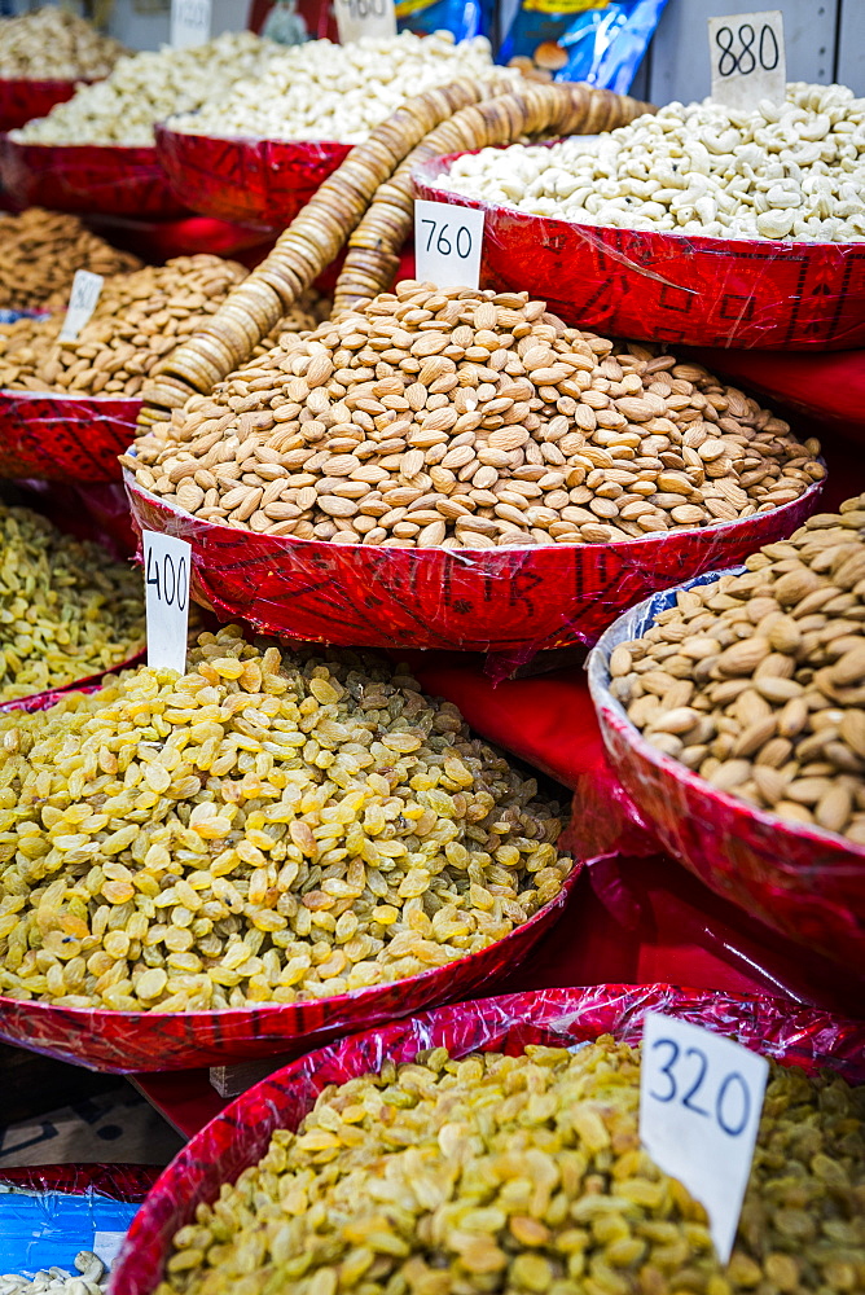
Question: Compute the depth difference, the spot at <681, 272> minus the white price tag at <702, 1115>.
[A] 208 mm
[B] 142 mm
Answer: [A] 208 mm

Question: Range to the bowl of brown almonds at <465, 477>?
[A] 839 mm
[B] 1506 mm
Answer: [A] 839 mm

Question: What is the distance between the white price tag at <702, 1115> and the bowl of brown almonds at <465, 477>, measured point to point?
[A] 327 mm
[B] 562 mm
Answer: [A] 327 mm

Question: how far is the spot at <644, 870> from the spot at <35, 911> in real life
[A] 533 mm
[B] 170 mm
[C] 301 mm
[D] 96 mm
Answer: [C] 301 mm

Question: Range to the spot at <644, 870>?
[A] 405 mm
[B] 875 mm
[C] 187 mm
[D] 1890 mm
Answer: [B] 875 mm

